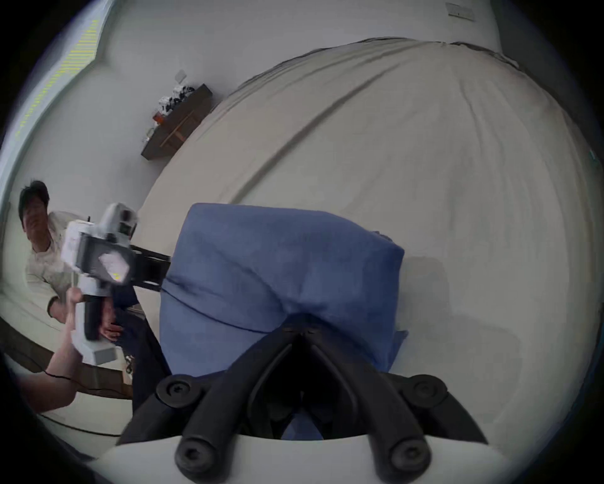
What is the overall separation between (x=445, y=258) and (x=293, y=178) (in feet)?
0.570

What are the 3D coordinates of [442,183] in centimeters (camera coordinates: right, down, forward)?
(12.4, -5.2, 12.0)

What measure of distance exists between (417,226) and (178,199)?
1.617ft

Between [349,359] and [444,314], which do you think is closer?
[349,359]

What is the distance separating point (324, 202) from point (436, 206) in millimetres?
102

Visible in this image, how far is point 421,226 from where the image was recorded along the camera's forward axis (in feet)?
0.386

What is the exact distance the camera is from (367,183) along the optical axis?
155 mm

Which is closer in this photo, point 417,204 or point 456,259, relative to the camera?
point 456,259

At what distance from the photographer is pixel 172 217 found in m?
0.354

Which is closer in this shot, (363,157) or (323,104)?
(363,157)

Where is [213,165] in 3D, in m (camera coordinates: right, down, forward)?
(-0.200, -0.173, 0.350)

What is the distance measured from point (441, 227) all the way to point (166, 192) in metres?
0.724

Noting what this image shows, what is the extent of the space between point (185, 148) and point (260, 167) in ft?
2.666

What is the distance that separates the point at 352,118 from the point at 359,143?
69mm

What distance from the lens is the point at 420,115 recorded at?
0.527ft

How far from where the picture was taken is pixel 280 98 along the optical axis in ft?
1.236

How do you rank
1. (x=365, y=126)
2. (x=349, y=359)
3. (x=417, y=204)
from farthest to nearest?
(x=365, y=126)
(x=417, y=204)
(x=349, y=359)

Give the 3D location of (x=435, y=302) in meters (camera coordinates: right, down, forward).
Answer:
(0.090, 0.040, 0.094)

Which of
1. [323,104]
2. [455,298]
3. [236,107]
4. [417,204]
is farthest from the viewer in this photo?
[236,107]

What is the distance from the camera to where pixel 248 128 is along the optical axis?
0.357 metres

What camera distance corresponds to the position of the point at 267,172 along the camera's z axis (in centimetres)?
23.2

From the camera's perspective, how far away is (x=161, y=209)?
0.447 meters

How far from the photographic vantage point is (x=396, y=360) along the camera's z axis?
0.091m
